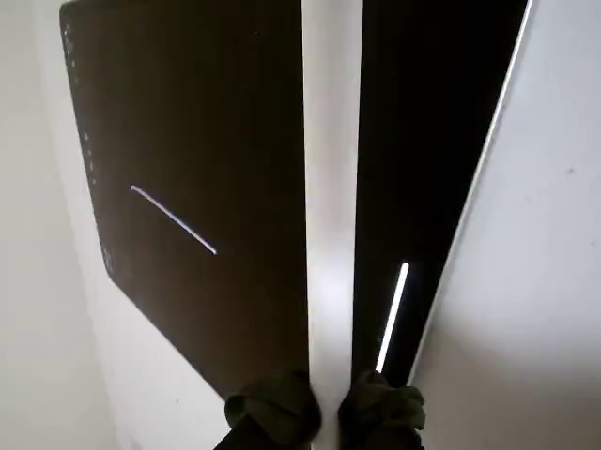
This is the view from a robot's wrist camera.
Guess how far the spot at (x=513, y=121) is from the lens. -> About 5.7 centimetres.
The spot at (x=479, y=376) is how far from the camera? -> Depth: 7.5 centimetres.
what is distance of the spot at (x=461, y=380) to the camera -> The spot at (x=461, y=380) sits about 7.8 centimetres away.
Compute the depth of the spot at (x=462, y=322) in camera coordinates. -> Its depth is about 7.4 centimetres.
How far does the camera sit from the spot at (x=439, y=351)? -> I'd estimate 8.0 centimetres.
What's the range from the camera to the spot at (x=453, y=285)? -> It's 7.3 centimetres away.
